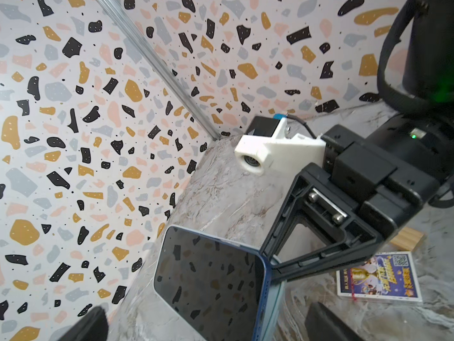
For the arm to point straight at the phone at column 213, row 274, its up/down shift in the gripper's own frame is 45mm down.
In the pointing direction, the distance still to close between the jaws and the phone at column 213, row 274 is 69mm.
